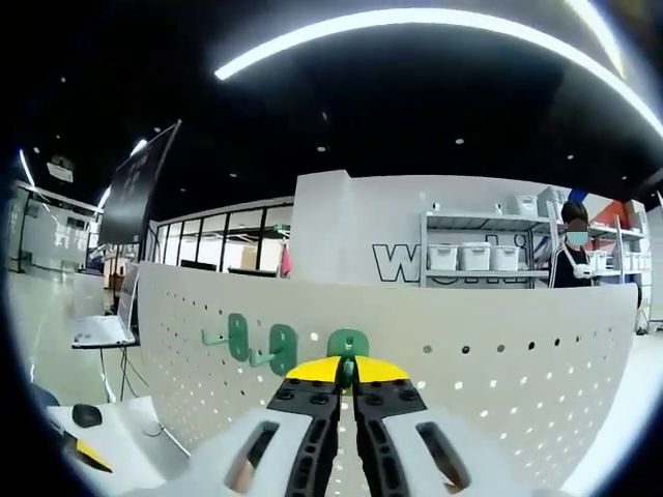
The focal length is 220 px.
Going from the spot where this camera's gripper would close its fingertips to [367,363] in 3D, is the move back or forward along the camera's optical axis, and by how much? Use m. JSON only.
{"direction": "back", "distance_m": 0.025}

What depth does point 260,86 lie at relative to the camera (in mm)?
1582

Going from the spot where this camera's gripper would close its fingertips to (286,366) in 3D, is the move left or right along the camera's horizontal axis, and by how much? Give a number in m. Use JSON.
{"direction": "left", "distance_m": 0.056}

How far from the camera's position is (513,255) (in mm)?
1655

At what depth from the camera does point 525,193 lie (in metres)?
2.089

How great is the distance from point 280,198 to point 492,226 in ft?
10.826

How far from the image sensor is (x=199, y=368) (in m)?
0.187

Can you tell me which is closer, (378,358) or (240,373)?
(378,358)

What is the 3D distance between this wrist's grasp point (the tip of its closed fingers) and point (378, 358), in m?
0.018

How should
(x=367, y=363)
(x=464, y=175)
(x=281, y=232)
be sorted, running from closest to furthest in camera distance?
(x=367, y=363), (x=464, y=175), (x=281, y=232)

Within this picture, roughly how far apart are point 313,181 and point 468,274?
2296mm

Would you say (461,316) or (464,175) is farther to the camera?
(464,175)

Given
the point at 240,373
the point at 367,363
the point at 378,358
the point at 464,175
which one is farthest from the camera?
the point at 464,175

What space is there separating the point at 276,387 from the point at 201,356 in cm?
10.8

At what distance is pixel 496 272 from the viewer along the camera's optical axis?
5.597 ft

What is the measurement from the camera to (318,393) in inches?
2.69

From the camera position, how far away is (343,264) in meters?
2.730

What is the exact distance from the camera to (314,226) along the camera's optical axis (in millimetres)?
2806

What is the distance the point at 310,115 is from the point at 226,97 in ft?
3.225

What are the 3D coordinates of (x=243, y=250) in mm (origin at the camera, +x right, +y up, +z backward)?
(-1904, 89, -3886)

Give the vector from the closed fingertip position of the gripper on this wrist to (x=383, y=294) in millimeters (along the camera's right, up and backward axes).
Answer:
(14, 30, -9)

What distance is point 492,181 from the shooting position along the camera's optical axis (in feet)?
7.445

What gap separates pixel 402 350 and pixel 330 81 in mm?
2222

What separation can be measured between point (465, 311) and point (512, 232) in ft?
9.519

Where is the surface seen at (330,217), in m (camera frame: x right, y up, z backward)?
(-0.163, 0.468, -2.764)

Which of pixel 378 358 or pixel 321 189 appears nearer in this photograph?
pixel 378 358

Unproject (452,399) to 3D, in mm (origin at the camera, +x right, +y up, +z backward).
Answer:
(73, -97, -111)
